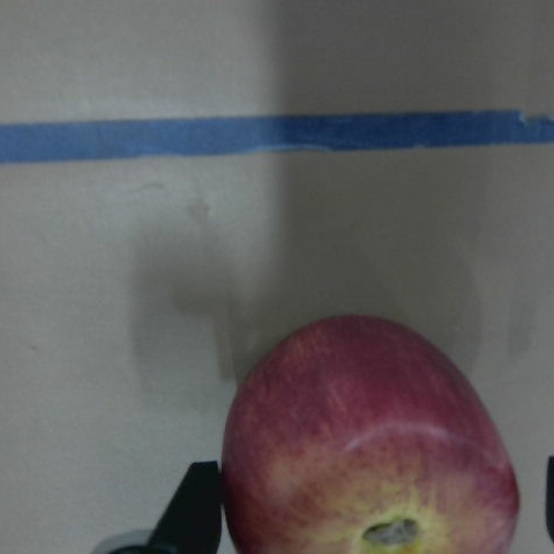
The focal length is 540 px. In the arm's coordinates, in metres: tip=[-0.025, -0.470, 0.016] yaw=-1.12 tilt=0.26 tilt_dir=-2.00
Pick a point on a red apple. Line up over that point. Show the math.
Red apple: at (362, 447)
Going straight down, the gripper lands at: (363, 426)
Offset right in the image ≈ -0.012 m
Offset up in the image ≈ 0.032 m, after correcting for the viewing angle (in raw pixels, the point is below the landing spot)
Image right, in the arm's axes = (cos(yaw), sin(yaw)) = (cos(-1.12), sin(-1.12)) = (0.436, -0.900)
Image up, in the arm's axes = (-sin(yaw), cos(yaw)) = (0.900, 0.436)
Move = offset right × image right + offset up × image up = -0.012 × (0.436, -0.900) + 0.032 × (0.900, 0.436) = (0.024, 0.025) m
Goal = tip + move = (-0.025, -0.470) + (0.024, 0.025) = (-0.001, -0.445) m
Distance to move = √(0.024² + 0.025²) = 0.035 m
Lined up before moving (within 0.02 m)? 0.035 ≥ 0.02, so no
